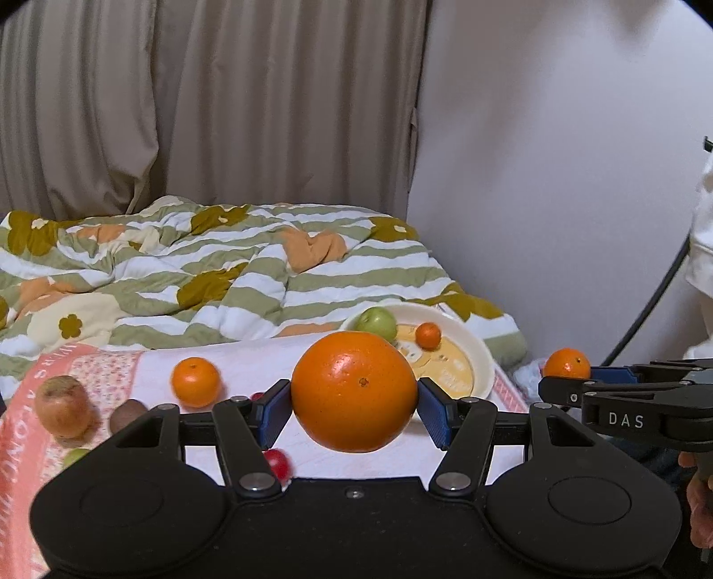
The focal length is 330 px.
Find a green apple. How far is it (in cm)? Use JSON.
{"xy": [377, 320], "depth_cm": 41.2}
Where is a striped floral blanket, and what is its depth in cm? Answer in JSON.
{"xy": [177, 274], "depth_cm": 80.7}
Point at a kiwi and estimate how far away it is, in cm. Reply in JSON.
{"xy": [132, 409], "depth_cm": 26.5}
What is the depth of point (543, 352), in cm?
83.7
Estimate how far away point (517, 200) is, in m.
0.86
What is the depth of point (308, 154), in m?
1.34
